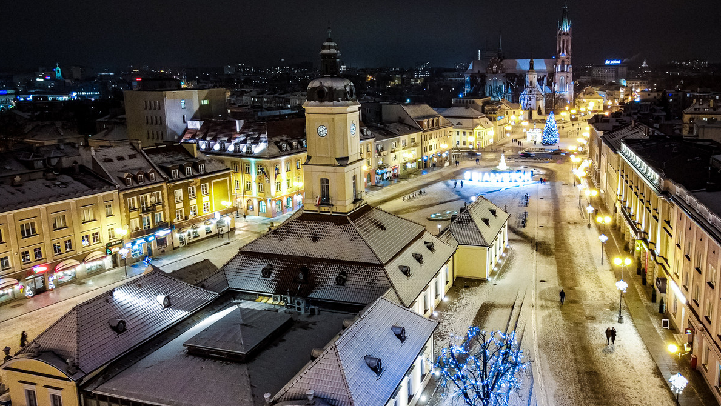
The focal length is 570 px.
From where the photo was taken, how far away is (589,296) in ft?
151

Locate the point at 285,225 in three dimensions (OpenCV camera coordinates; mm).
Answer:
(-5527, 1671, 42007)

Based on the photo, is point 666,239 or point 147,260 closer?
point 666,239

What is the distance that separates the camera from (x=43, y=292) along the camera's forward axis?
50.7 m

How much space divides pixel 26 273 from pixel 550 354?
43004 mm

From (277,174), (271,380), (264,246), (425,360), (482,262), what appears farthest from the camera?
(277,174)

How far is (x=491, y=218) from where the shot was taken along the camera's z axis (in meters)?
56.0

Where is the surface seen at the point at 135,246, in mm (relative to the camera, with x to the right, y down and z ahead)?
(-23307, 4555, 59249)

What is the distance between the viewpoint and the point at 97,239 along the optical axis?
182 ft

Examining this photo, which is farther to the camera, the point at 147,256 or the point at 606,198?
the point at 606,198

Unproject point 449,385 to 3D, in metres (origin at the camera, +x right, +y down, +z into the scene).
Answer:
(5.11, 10.46, 32.79)

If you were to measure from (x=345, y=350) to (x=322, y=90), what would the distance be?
21.6 metres

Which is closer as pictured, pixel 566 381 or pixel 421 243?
pixel 566 381

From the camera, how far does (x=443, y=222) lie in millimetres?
70357

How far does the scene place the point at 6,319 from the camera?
147ft

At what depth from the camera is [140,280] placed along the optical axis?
33.2 m

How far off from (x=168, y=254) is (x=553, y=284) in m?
39.3

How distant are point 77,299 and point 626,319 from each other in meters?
44.0

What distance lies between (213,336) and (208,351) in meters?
0.84

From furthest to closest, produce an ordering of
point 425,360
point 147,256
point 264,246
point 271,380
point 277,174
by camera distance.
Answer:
point 277,174, point 147,256, point 264,246, point 425,360, point 271,380

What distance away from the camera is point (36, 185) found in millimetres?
52078

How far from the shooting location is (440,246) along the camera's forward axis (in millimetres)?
46705

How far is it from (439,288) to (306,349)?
18.1 m
